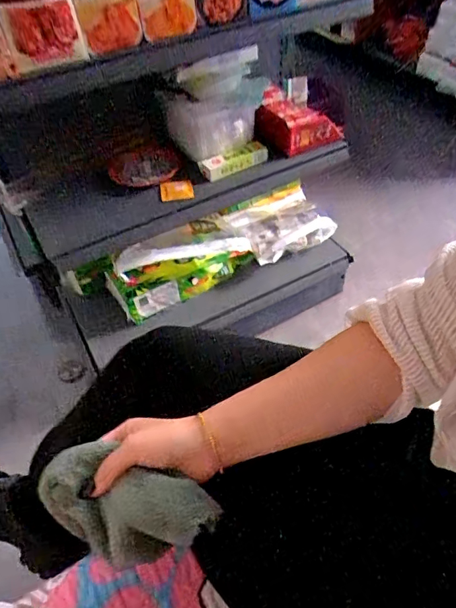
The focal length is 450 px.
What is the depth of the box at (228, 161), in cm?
99.3
